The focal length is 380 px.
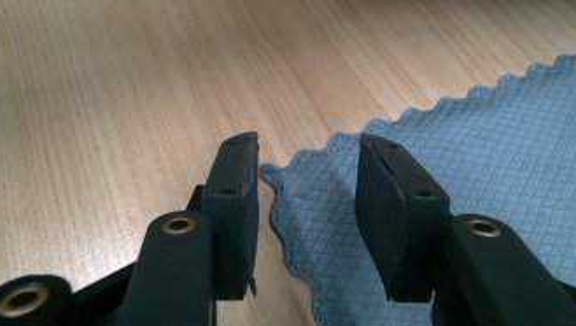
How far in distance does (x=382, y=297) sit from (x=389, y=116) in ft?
0.191

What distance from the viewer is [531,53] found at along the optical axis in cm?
14.5

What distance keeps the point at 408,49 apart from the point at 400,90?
0.020 meters

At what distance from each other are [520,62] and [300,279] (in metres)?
0.116

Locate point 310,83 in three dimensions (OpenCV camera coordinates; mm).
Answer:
(8, -28, 132)

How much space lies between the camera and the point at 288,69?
0.443 feet

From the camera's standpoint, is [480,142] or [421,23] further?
[421,23]

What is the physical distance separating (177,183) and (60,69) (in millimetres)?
63

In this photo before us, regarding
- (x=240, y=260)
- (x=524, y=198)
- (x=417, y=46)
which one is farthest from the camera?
(x=417, y=46)

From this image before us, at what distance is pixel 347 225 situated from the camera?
0.360 ft

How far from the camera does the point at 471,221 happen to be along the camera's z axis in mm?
67

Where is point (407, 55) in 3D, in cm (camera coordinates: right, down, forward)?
(4.4, -4.0, 14.1)

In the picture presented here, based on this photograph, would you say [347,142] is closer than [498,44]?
Yes

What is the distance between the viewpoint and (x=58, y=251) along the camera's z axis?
102mm

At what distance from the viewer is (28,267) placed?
9.9cm

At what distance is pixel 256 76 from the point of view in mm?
133

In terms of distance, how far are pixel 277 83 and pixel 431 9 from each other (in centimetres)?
7.4

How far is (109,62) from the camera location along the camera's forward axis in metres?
0.132

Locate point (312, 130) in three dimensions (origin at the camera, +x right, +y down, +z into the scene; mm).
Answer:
(8, -11, 124)

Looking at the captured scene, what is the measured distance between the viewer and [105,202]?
109 mm

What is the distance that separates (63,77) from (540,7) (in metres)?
0.187

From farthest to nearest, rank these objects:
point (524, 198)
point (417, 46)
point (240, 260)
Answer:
point (417, 46), point (524, 198), point (240, 260)

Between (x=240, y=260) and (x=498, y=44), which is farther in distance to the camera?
(x=498, y=44)
